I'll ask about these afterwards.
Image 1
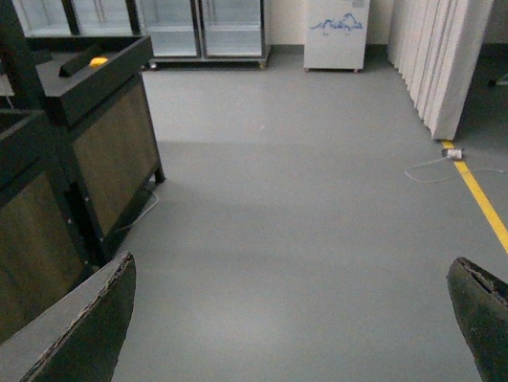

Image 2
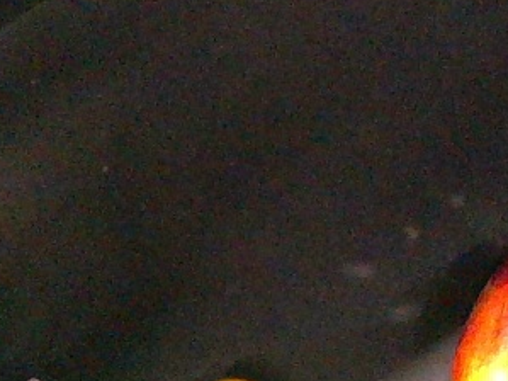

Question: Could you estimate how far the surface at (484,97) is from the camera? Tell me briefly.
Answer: I'd estimate 502 millimeters.

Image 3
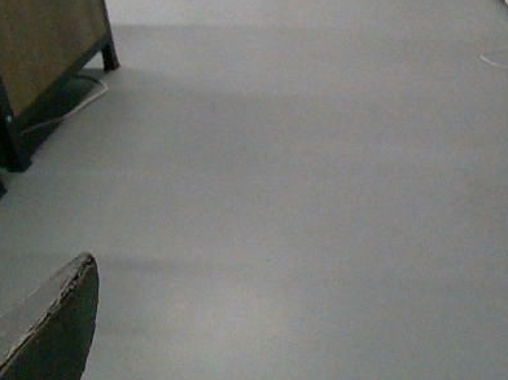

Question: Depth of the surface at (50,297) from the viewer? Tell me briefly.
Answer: I'd say 84 millimeters.

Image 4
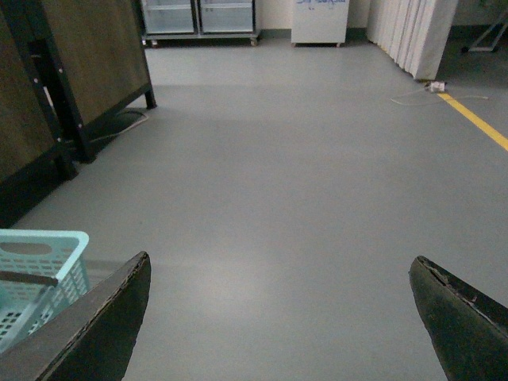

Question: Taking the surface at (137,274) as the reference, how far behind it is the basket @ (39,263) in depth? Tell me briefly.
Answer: Around 574 millimeters deeper.

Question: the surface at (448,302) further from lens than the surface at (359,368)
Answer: nope

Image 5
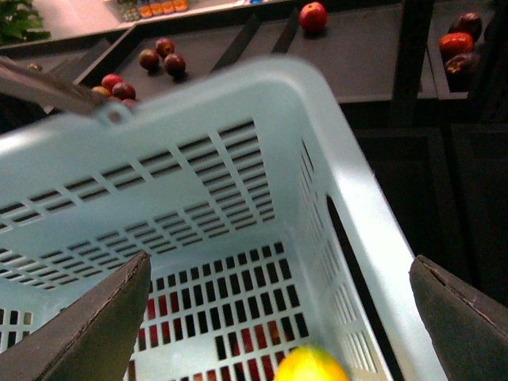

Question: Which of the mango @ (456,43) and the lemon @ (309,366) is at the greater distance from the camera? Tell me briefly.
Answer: The mango sits farther back.

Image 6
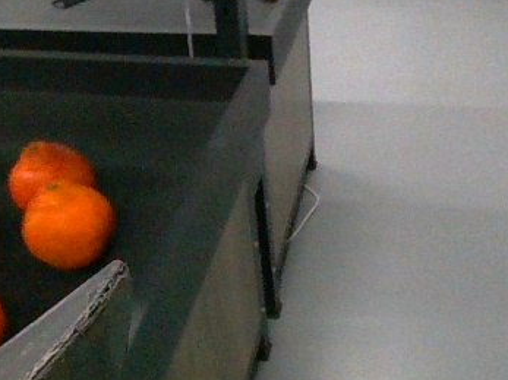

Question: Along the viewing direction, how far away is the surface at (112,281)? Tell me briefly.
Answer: Looks like 96 millimeters.

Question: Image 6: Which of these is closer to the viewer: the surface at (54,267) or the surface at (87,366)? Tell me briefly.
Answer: The surface at (87,366) sits closer.

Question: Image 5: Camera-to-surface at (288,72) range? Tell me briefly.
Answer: I'd say 186 millimeters.

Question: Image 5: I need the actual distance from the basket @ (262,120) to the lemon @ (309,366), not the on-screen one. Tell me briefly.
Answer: Roughly 203 millimeters.

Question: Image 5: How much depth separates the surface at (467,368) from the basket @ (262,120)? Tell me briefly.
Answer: by 132 millimeters

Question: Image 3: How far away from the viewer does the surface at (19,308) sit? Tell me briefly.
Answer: It's roughly 82 millimeters from the lens.

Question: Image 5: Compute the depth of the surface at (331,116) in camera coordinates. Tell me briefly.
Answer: It's 169 millimeters away.

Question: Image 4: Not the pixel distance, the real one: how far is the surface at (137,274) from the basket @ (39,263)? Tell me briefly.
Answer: About 721 millimeters apart.

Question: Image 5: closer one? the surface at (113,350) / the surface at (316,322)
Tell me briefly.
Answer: The closer one is the surface at (113,350).

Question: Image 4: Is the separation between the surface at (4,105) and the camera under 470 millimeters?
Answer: nope

